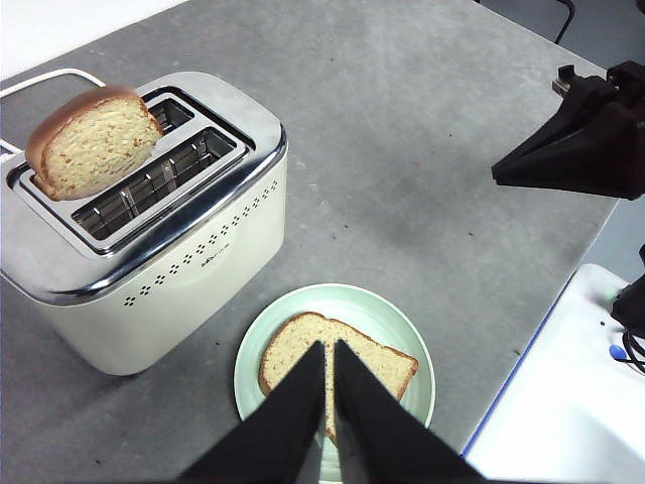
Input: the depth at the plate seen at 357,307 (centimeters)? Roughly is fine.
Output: 53 cm, roughly.
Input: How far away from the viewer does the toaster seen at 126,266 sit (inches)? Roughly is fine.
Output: Depth: 13 in.
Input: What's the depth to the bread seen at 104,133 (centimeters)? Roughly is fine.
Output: Depth: 37 cm.
